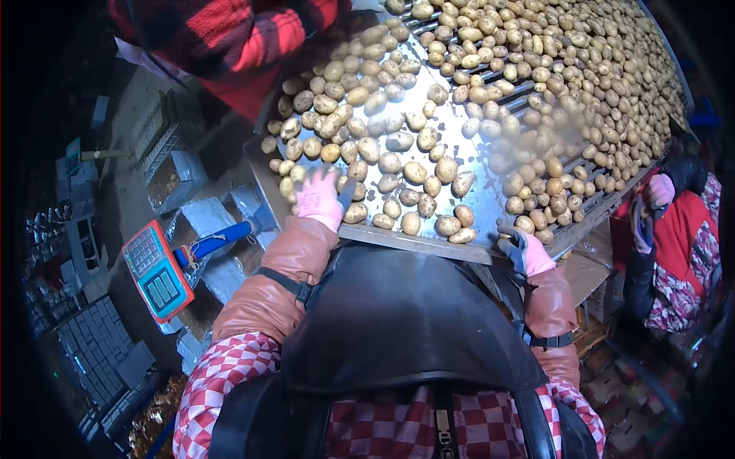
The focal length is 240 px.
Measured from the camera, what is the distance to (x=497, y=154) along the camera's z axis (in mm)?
499

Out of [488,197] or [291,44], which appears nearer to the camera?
[291,44]

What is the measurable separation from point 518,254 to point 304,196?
0.44m

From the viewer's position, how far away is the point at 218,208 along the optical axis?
39.00 inches

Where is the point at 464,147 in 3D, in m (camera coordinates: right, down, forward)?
(0.193, -0.194, 0.511)

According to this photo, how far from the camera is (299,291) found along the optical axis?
37.6 centimetres

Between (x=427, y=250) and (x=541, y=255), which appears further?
(x=427, y=250)

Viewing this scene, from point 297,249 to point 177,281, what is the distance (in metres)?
0.43

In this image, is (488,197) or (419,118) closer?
(419,118)

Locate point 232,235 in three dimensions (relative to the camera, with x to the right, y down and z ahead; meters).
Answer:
(-0.601, 0.021, 0.802)

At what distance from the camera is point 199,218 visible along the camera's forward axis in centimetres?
82.3

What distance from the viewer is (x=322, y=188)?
447mm

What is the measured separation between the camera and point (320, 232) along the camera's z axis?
1.311ft

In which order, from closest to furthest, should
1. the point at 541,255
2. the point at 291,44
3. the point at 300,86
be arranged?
1. the point at 291,44
2. the point at 541,255
3. the point at 300,86

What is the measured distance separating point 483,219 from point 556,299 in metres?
0.29

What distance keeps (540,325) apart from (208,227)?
3.922 ft

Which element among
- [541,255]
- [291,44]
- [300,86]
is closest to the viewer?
[291,44]

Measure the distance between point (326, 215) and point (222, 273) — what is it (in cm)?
96.2

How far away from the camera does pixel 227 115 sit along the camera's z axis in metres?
1.36

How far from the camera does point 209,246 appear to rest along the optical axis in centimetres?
64.8

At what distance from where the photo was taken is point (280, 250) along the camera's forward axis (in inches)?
14.63

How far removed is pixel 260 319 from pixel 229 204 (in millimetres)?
1214

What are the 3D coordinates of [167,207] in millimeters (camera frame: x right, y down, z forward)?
(-1664, -174, 1236)
